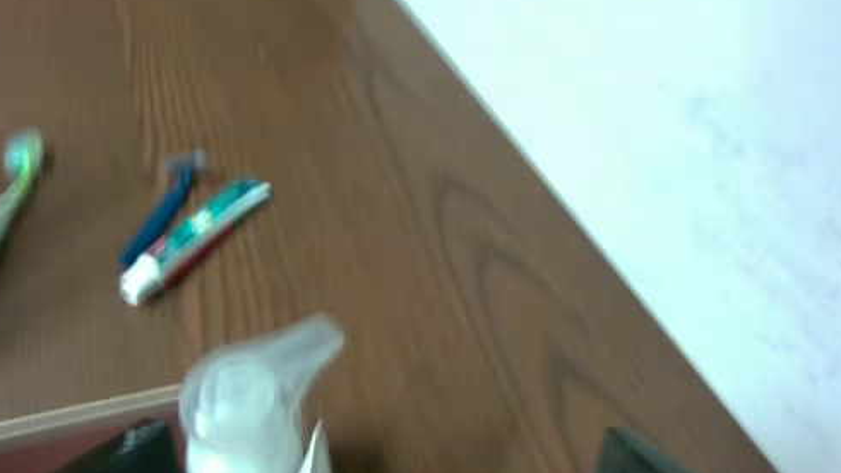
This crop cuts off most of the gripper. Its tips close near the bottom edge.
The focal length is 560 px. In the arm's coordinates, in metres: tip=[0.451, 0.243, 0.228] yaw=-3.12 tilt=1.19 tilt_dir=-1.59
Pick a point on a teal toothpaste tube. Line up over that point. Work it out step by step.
Teal toothpaste tube: pixel (165, 263)
Going straight down, the gripper lands: below the image
Error right in the image ~ -0.126 m
Error up in the image ~ 0.224 m
Image right, in the arm's axes = (cos(yaw), sin(yaw)) = (cos(-3.12), sin(-3.12)) = (-1.000, -0.022)
Image up, in the arm's axes = (-sin(yaw), cos(yaw)) = (0.022, -1.000)
Move = error right * image right + error up * image up = -0.126 * (-1.000, -0.022) + 0.224 * (0.022, -1.000) = (0.131, -0.221) m
Goal = tip + move = (0.451, 0.243) + (0.131, -0.221) = (0.582, 0.022) m
Length of the move = sqrt(0.131**2 + (-0.221)**2) = 0.257 m
Lined up before the move (within 0.02 m)? 0.257 >= 0.02, so no
